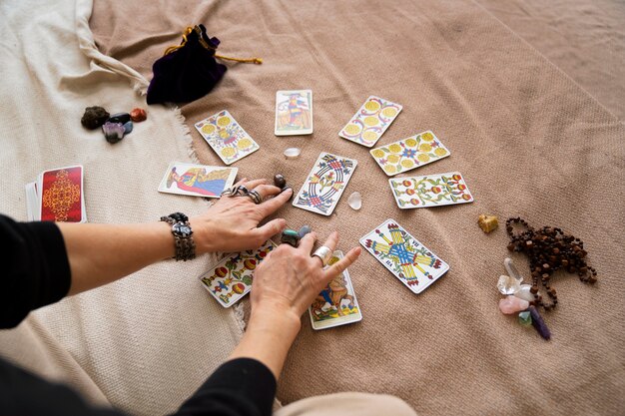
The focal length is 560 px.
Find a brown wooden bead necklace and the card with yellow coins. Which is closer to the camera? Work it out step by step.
Brown wooden bead necklace: at (549, 256), depth ≈ 77.9 cm
Card with yellow coins: at (409, 153), depth ≈ 90.6 cm
Compare the depths: 77.9 < 90.6
Answer: brown wooden bead necklace
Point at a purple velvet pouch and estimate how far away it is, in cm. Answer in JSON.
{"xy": [186, 69], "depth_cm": 98.5}
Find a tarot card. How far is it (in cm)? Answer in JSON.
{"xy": [404, 255], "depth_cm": 79.1}
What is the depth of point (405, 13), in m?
1.152
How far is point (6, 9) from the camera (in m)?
1.153
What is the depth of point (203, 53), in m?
1.001
